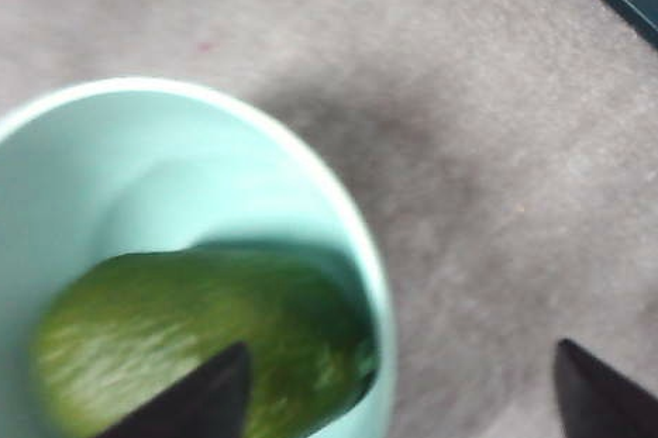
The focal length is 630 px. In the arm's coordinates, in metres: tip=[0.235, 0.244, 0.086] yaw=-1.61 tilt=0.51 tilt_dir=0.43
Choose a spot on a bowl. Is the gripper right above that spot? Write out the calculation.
Bowl: at (361, 240)
Spot straight below the gripper: (453, 330)
Error right in the image: about -0.011 m
Error up in the image: about 0.024 m
Image right, in the arm's axes = (cos(yaw), sin(yaw)) = (cos(-1.61), sin(-1.61)) = (-0.039, -0.999)
Image up, in the arm's axes = (-sin(yaw), cos(yaw)) = (0.999, -0.039)
Move = error right * image right + error up * image up = -0.011 * (-0.039, -0.999) + 0.024 * (0.999, -0.039) = (0.024, 0.010) m
Goal = tip + move = (0.235, 0.244) + (0.024, 0.010) = (0.259, 0.254) m
Distance to move = sqrt(0.024^2 + 0.010^2) = 0.026 m
Lined up (within 0.02 m)? 0.026 >= 0.02, so no
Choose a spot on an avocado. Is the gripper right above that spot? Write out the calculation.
Avocado: at (185, 345)
Spot straight below the gripper: (453, 330)
Error right in the image: about -0.052 m
Error up in the image: about 0.000 m
Image right, in the arm's axes = (cos(yaw), sin(yaw)) = (cos(-1.61), sin(-1.61)) = (-0.039, -0.999)
Image up, in the arm's axes = (-sin(yaw), cos(yaw)) = (0.999, -0.039)
Move = error right * image right + error up * image up = -0.052 * (-0.039, -0.999) + 0.000 * (0.999, -0.039) = (0.002, 0.052) m
Goal = tip + move = (0.235, 0.244) + (0.002, 0.052) = (0.237, 0.296) m
Distance to move = sqrt(0.002^2 + 0.052^2) = 0.052 m
Lined up (within 0.02 m)? 0.052 >= 0.02, so no
